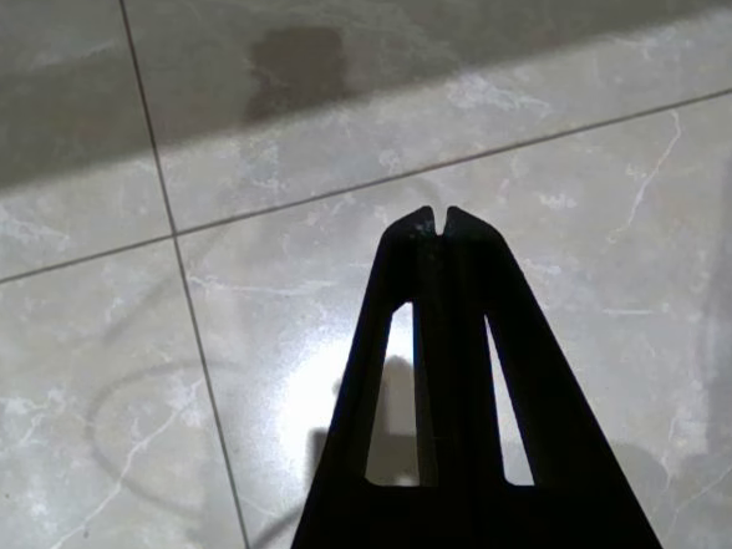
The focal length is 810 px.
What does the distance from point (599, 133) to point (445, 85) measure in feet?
0.468

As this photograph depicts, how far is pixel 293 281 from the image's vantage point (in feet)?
2.272

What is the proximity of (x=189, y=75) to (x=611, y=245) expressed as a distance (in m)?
0.401

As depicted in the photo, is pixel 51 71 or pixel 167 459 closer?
pixel 167 459

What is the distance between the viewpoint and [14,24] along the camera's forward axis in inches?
29.18

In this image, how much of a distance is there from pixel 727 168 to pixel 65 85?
0.590 metres

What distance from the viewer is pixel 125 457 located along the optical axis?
664 millimetres

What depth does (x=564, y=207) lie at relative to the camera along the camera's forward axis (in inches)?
27.69

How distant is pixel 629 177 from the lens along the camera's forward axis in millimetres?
708

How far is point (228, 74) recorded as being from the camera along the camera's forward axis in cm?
73.2

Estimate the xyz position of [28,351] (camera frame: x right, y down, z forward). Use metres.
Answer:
(-0.283, 0.066, 0.682)

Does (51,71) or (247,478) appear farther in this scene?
(51,71)

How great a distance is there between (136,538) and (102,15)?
461 mm

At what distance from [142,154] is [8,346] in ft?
0.651

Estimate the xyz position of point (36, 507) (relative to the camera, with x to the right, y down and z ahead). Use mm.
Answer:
(-267, 190, 658)

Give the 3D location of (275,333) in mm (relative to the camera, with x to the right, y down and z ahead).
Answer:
(-75, 50, 683)

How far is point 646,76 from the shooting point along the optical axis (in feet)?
2.383

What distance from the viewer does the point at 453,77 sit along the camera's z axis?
2.390ft

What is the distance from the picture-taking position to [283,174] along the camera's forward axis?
28.03 inches

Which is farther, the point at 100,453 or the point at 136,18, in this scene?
the point at 136,18

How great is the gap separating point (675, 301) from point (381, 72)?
0.324 meters
